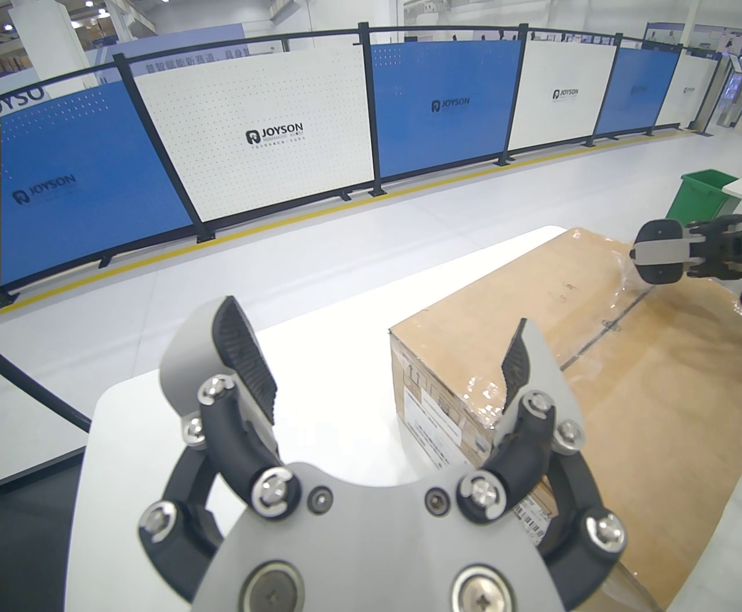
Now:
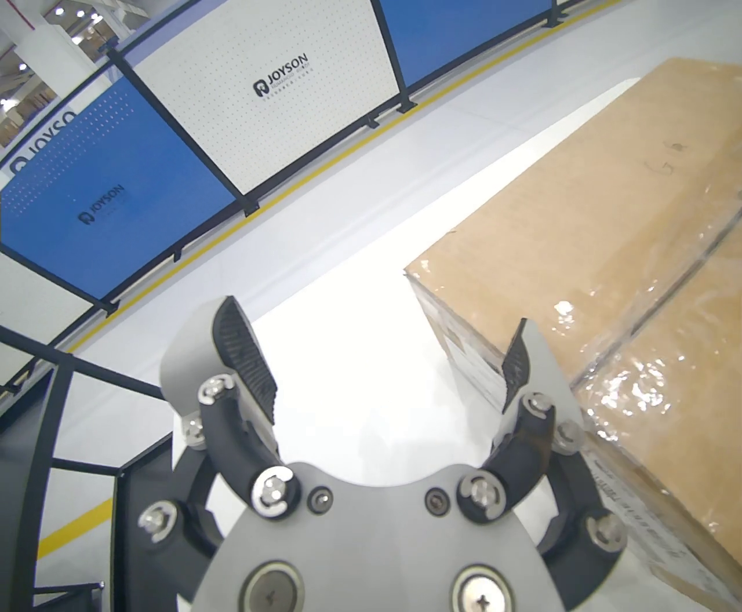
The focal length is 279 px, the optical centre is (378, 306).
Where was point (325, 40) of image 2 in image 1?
[322, 120]
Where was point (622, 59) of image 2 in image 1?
[550, 201]
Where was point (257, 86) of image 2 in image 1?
[250, 134]
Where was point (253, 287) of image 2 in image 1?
[187, 314]
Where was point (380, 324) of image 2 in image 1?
[340, 373]
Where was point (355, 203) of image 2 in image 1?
[315, 260]
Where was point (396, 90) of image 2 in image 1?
[372, 177]
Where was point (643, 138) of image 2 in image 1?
[551, 276]
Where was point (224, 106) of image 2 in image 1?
[212, 140]
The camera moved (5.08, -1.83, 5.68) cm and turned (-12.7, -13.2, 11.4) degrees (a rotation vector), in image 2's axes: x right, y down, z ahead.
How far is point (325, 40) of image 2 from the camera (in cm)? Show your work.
Match in image 1: (322, 120)
Lens distortion: too large to triangulate
Estimated depth ≈ 170.3 cm
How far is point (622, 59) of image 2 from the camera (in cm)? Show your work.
Match in image 1: (550, 201)
Lens distortion: too large to triangulate
Estimated depth ≈ 151.7 cm
